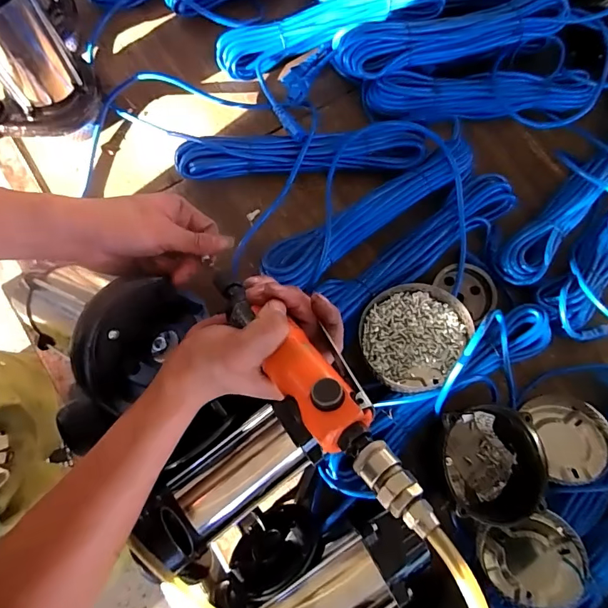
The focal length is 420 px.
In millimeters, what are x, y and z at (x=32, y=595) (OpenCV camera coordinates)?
(-174, 186, 271)

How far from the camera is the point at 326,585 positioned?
0.44 meters

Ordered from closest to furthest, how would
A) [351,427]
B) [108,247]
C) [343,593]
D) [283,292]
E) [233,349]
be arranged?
[351,427] < [233,349] < [283,292] < [108,247] < [343,593]

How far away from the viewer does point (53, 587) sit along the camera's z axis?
0.28 m

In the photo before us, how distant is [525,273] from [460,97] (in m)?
0.30

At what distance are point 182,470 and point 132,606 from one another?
3.640 ft

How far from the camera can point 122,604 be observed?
1234 millimetres

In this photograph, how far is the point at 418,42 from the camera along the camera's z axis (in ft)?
2.03

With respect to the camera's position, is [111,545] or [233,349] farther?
[111,545]

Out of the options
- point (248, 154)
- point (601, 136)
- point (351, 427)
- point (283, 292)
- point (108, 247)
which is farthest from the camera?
point (601, 136)

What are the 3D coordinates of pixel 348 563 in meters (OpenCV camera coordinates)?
(0.047, 0.275, 0.449)

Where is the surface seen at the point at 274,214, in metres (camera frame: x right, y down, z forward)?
(-0.043, -0.131, 0.620)

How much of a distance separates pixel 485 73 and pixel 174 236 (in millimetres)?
575

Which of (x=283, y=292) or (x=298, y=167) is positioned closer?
(x=283, y=292)

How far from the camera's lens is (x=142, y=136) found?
62.3cm

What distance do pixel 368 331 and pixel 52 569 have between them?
1.288 ft

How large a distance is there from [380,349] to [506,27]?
20.73 inches

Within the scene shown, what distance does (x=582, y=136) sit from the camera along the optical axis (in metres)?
0.65

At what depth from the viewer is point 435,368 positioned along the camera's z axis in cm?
53.0

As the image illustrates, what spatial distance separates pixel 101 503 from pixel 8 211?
0.753 feet

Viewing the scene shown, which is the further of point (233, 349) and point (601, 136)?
point (601, 136)

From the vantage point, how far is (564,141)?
0.67 metres

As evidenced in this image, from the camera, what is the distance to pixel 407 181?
58.7cm
